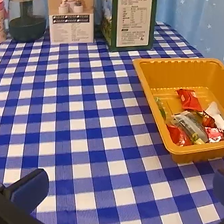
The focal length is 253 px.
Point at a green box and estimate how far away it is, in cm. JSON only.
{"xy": [130, 10], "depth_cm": 62.8}
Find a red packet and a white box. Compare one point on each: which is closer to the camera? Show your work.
Red packet: pixel (189, 98), depth ≈ 50.3 cm
White box: pixel (71, 10), depth ≈ 66.8 cm
Comparison: 50.3 < 66.8
Closer: red packet
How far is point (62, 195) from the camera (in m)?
0.334
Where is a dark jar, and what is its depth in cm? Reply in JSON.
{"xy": [26, 15], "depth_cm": 70.3}
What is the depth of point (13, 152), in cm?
38.6
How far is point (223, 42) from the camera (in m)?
1.028
